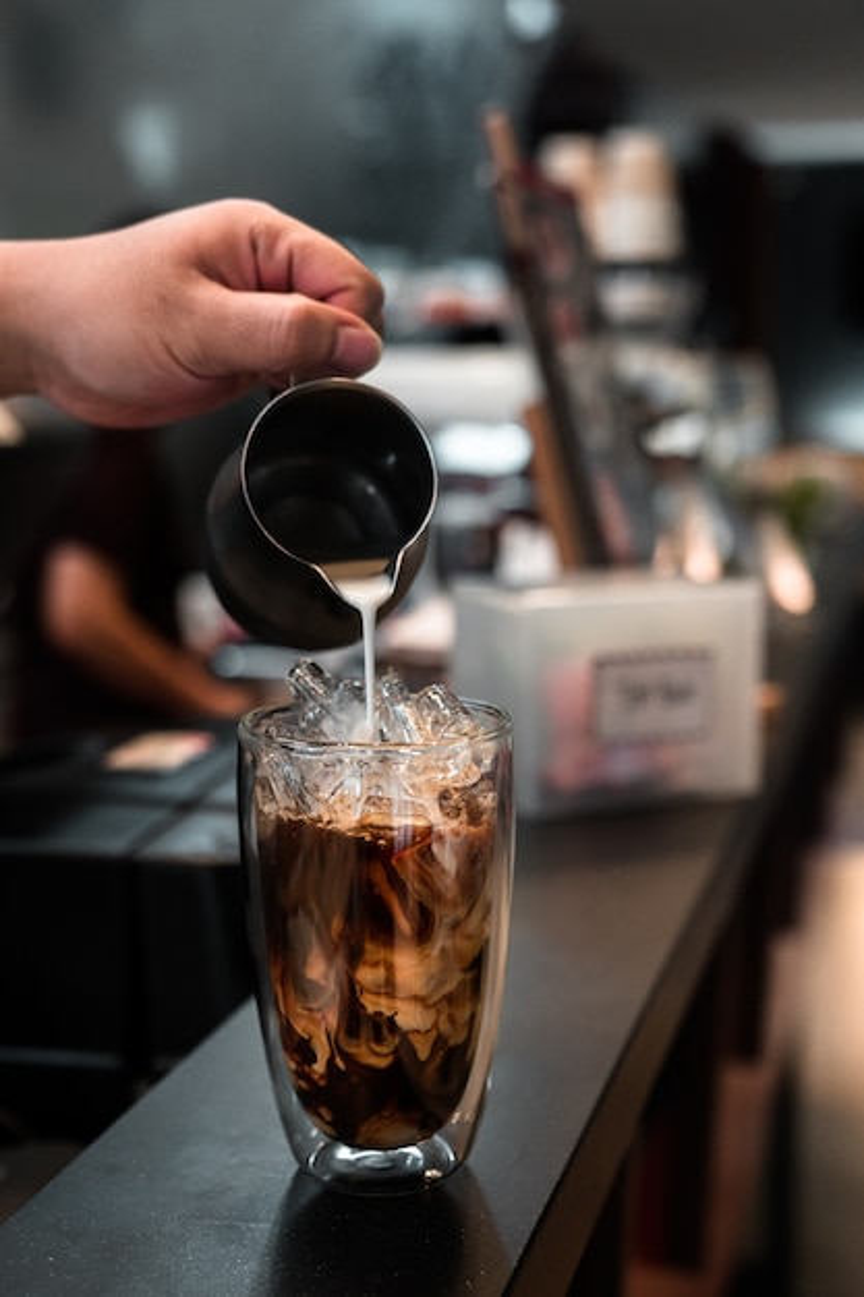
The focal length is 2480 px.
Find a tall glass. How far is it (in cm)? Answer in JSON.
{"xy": [380, 939], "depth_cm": 76.5}
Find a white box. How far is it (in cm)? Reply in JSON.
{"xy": [618, 686], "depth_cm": 113.6}
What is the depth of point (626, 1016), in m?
0.911
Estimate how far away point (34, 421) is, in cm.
122.2
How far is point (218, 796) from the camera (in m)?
1.085
